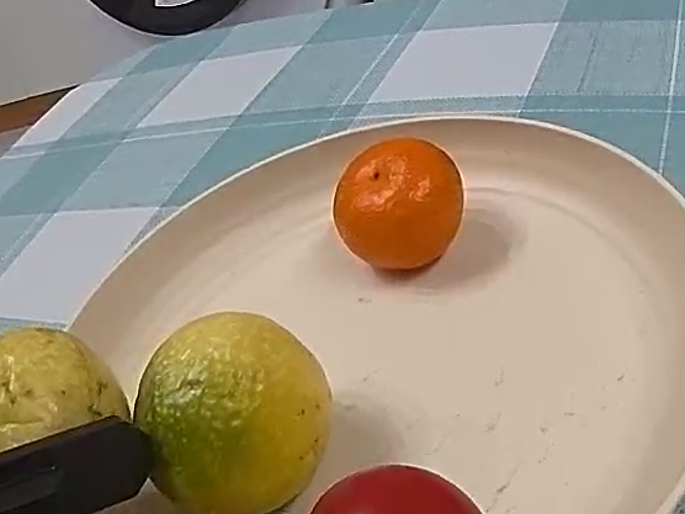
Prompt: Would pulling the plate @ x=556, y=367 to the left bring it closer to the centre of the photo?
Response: yes

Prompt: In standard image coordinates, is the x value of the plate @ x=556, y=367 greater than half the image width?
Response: yes

